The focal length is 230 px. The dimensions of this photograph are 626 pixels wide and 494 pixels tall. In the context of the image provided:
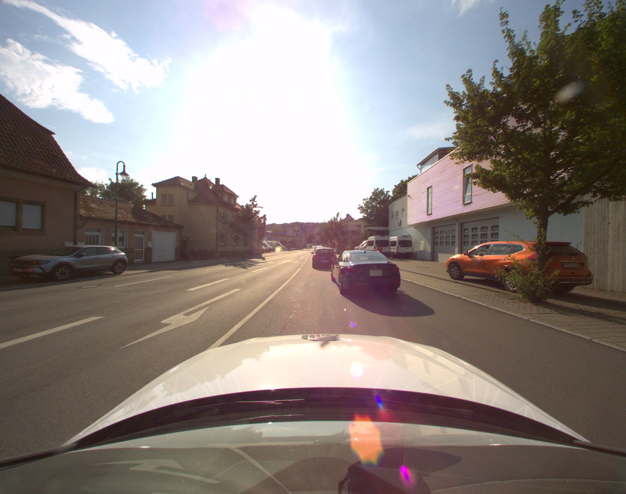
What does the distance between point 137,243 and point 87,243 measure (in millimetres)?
3399

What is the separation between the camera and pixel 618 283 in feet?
24.7

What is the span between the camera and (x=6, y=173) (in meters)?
10.7

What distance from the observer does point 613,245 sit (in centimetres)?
769

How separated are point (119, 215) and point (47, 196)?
442 centimetres

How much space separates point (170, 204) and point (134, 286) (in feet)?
68.0

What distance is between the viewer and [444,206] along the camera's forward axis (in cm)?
2016

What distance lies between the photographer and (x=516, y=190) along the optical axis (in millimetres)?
6778

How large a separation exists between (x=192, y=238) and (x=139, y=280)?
18.8 meters

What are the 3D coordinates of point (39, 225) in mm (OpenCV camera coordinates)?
(-14363, -1040, 12126)

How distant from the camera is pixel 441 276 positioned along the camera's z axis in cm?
1104

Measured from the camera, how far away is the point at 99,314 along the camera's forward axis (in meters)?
5.31

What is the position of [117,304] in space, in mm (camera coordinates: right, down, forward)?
(-5229, 1527, 6113)

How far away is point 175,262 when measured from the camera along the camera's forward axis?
68.8 ft

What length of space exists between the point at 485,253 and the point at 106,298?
41.6 ft

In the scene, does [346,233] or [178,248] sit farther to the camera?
[346,233]

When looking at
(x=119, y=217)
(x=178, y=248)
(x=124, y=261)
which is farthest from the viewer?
(x=178, y=248)

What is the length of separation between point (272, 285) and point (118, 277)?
28.4 feet

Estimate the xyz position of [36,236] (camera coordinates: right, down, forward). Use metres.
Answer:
(-14.29, -0.45, 11.91)

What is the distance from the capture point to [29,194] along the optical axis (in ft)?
38.1

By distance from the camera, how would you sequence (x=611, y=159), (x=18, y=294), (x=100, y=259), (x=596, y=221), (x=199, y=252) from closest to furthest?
1. (x=611, y=159)
2. (x=18, y=294)
3. (x=596, y=221)
4. (x=100, y=259)
5. (x=199, y=252)

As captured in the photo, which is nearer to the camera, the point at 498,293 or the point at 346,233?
the point at 498,293
